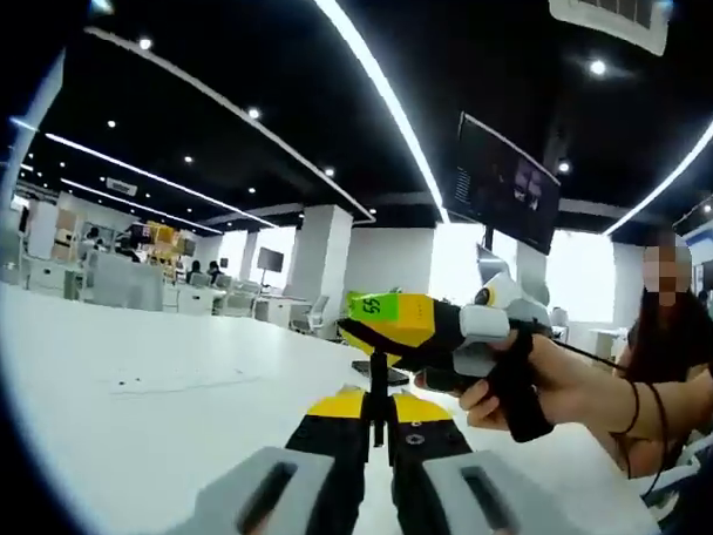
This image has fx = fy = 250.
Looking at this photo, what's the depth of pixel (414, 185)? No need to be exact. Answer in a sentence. From the lens, pixel (414, 185) is about 4.0 meters away.
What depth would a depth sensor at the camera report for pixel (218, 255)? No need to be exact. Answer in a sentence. Pixel (218, 255) is at a depth of 6.2 meters.
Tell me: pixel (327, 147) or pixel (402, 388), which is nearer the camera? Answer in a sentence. Between pixel (327, 147) and pixel (402, 388), the lens is nearest to pixel (402, 388).
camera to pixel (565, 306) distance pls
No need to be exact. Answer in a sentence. From the lens, pixel (565, 306) is about 3.4 meters away.
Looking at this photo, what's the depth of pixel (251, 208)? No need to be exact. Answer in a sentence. The distance between the lens and pixel (251, 208) is 5.8 meters.
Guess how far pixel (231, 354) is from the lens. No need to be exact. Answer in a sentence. The estimated depth of pixel (231, 354) from the camera is 0.5 meters.
